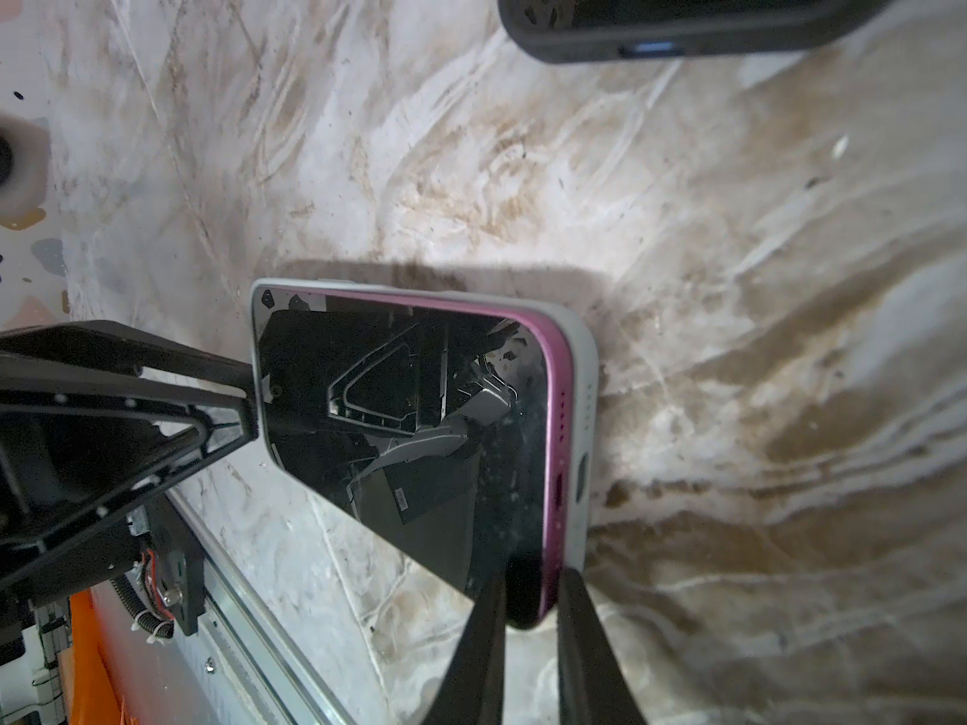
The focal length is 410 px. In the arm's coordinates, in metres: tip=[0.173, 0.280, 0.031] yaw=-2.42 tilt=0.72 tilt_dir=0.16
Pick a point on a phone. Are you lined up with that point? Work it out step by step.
Phone: at (567, 31)
Where the gripper would land, going straight down: (529, 591)
Offset right in the image ≈ 0.008 m
Offset up in the image ≈ 0.112 m
Image right, in the arm's axes = (cos(yaw), sin(yaw)) = (cos(-2.42), sin(-2.42)) = (-0.751, -0.661)
Image up, in the arm's axes = (-sin(yaw), cos(yaw)) = (0.661, -0.751)
Move = offset right * image right + offset up * image up = 0.008 * (-0.751, -0.661) + 0.112 * (0.661, -0.751) = (0.068, -0.089) m
Goal = tip + move = (0.173, 0.280) + (0.068, -0.089) = (0.241, 0.191) m
Distance to move = sqrt(0.068^2 + (-0.089)^2) = 0.112 m
Lined up (within 0.02 m)? 0.112 >= 0.02, so no
